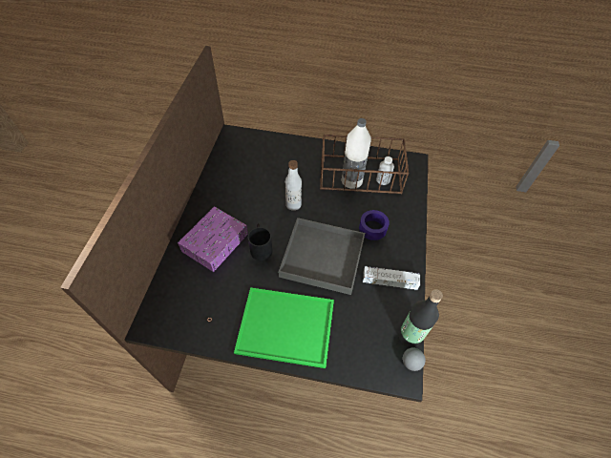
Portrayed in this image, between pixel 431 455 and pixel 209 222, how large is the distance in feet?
4.30

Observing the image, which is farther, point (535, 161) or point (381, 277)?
point (535, 161)

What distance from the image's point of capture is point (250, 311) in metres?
1.34

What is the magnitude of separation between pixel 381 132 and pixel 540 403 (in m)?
1.83

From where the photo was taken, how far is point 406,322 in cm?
121.2

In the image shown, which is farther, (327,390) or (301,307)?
(327,390)

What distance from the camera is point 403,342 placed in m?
1.28

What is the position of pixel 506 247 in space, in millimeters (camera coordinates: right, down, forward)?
(1125, 104, 2272)

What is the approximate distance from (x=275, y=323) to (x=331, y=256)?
1.056ft

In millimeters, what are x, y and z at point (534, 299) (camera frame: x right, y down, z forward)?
(1179, 362, 2093)

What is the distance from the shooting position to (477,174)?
2.59 meters

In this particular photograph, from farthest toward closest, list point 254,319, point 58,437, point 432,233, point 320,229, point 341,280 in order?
point 432,233 → point 58,437 → point 320,229 → point 341,280 → point 254,319

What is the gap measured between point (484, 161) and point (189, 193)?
1962 mm

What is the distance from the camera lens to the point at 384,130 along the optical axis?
9.220ft

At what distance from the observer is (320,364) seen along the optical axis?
4.042 feet

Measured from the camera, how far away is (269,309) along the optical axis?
4.403 feet

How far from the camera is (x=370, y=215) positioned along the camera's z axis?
153.3 centimetres
